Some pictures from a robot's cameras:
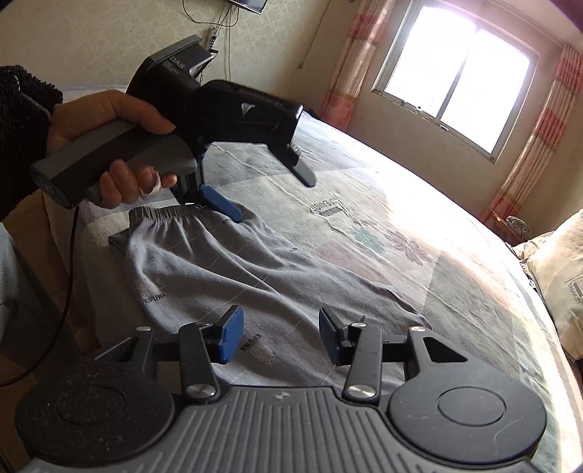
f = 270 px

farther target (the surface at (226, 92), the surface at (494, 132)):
the surface at (494, 132)
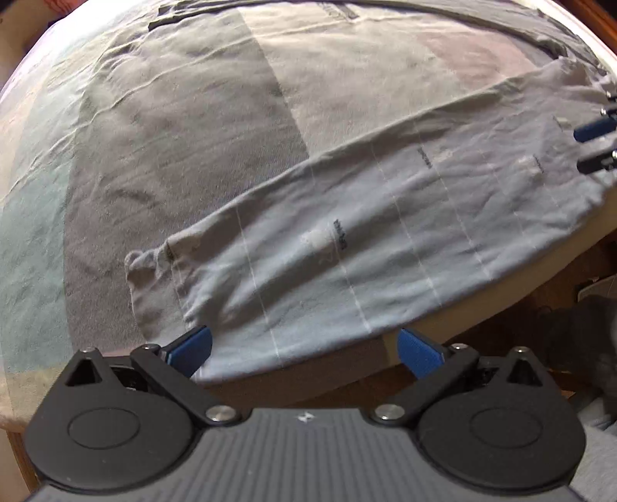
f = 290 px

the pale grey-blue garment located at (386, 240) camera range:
0.6 ft
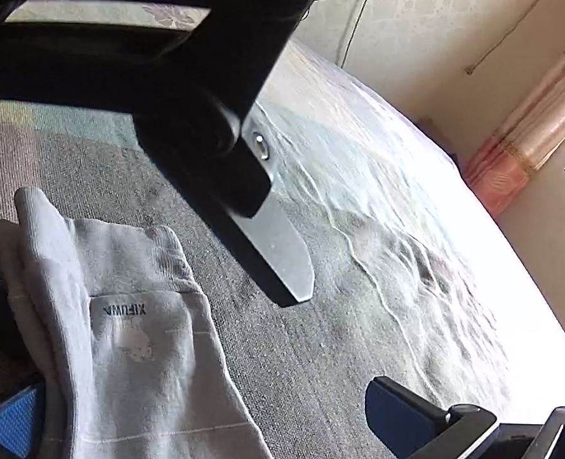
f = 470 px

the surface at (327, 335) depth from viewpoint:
1.1 ft
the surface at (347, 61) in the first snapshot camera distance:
7.1 ft
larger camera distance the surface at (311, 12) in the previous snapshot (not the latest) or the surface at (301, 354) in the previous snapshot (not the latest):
the surface at (311, 12) in the previous snapshot (not the latest)
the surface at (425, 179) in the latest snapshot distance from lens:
3.3 ft
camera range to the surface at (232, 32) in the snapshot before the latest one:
0.8 ft
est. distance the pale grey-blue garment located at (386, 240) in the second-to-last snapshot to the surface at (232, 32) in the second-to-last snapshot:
1.0 ft
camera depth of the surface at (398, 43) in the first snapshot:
6.5 ft
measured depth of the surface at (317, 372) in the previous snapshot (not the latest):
0.5 ft
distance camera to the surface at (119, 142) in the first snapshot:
0.5 ft
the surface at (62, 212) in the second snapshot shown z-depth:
0.7 ft
